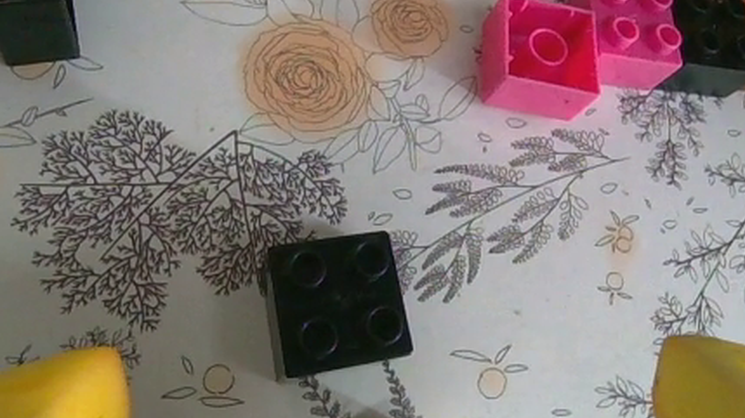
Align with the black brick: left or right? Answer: Left
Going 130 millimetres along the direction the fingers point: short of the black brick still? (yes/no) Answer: No
